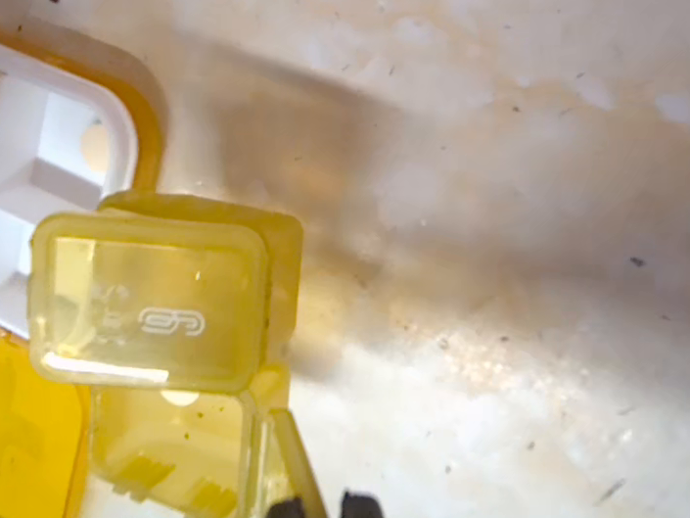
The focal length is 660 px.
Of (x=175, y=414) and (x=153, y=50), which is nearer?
(x=175, y=414)

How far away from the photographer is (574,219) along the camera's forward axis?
0.471ft

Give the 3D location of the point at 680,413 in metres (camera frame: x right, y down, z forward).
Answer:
(0.072, 0.030, 0.149)

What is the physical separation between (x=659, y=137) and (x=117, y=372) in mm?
115

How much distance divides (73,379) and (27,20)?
93 mm

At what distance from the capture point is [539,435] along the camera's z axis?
0.16 meters

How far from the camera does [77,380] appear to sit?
125mm

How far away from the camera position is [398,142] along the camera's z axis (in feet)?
0.49

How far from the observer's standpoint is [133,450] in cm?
14.0

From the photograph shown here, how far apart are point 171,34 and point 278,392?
84 millimetres

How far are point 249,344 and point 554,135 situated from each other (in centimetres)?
7.5

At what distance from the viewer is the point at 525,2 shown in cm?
13.4

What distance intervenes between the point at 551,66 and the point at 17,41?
133 millimetres

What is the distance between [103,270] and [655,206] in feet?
0.36

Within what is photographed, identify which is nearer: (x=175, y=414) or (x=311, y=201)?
(x=175, y=414)

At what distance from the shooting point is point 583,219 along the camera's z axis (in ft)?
0.47

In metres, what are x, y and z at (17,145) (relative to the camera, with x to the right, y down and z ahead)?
(-0.085, -0.028, 0.164)

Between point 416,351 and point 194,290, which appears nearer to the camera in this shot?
point 194,290

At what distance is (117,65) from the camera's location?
160 mm

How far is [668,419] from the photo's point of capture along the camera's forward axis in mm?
150

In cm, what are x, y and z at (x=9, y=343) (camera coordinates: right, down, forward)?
(-9.6, 2.2, 18.7)
